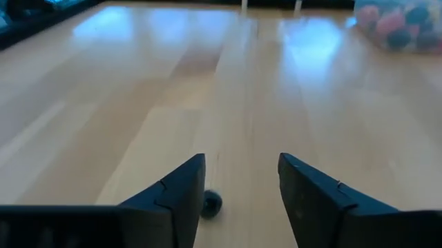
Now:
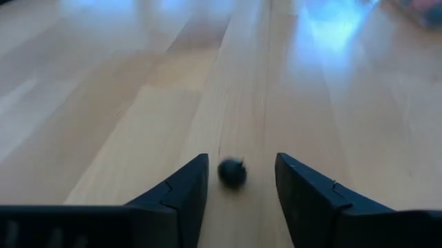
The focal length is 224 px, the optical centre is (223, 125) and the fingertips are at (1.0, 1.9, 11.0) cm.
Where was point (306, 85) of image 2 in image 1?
[287, 105]
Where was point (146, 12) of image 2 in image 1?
[146, 43]
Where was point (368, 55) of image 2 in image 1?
[339, 75]
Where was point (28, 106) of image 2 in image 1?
[56, 127]
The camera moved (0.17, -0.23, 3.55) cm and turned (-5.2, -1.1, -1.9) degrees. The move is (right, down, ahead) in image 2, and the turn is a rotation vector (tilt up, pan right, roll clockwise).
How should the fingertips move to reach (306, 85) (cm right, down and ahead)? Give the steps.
Same point in image 1: (287, 105)
Lens distortion: small
With the camera's turn undone = (287, 105) rotated by (5.2, 1.1, 1.9) degrees = (293, 86)
Parallax in x = 293 - 306 = -13 px
Pixels from centre = 293 - 223 = 70 px
Depth = (focal length * move right - pixels from centre * move ahead) / parallax = (224 * 0.17 - 70 * 3.55) / (-13) = (38.08 - 248.5) / (-13) = -210.42 / (-13) = 16.2 cm
Right of the camera = (x - centre x) * depth / focal length = (306 - 223) * 16.2 / 224 = 6.0 cm
Down from the camera = (y - centre y) * depth / focal length = (85 - 125) * 16.2 / 224 = -2.9 cm
Offset = (right, down, depth) - fingertips = (6.0, -2.9, 16.2) - (1.0, 1.9, 11.0) = (5.0, -4.8, 5.2) cm
Would closing now pinch that exact spot? no
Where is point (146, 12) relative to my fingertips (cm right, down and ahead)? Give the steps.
Same point in image 1: (146, 43)
Lens distortion: small
With the camera's turn undone = (146, 43) rotated by (5.2, 1.1, 1.9) degrees = (151, 17)
Parallax in x = 151 - 146 = 5 px, too small to triangulate
Depth by eye: about 25.2 cm
Right of the camera: about -8.7 cm
Down from the camera: about -12.9 cm
Offset = (right, down, depth) - fingertips = (-8.7, -12.9, 25.2) - (1.0, 1.9, 11.0) = (-9.7, -14.8, 14.2) cm
Would closing now pinch that exact spot? no
